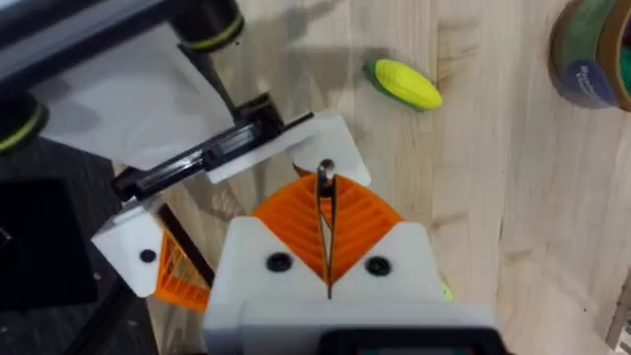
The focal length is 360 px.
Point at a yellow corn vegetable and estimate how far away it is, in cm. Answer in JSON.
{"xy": [404, 84], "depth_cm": 36.2}
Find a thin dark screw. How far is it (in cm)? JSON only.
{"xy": [323, 177], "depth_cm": 19.0}
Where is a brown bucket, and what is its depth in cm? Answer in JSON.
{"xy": [592, 49], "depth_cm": 32.9}
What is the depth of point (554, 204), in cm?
45.1
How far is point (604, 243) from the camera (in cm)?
47.5
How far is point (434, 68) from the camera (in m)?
0.390
